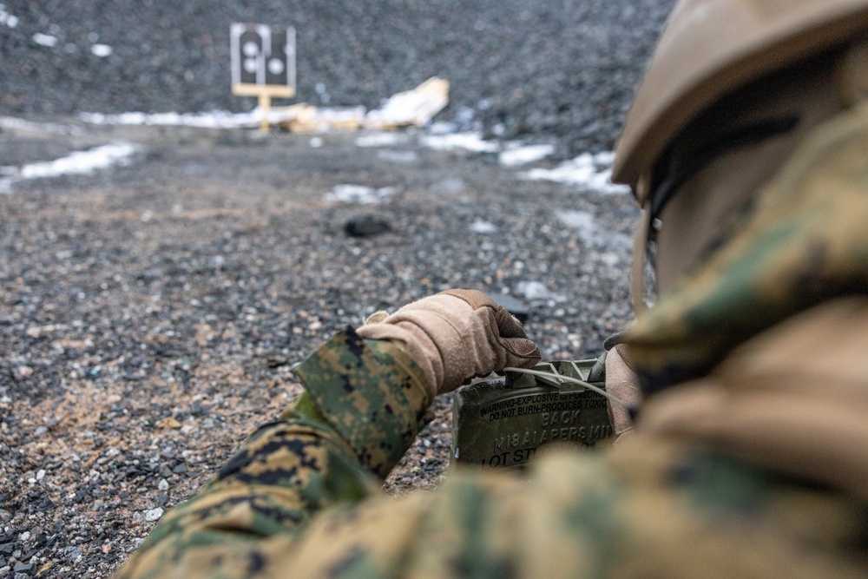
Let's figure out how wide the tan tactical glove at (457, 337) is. 8.9 cm
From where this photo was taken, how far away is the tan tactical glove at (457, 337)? 72.6 cm
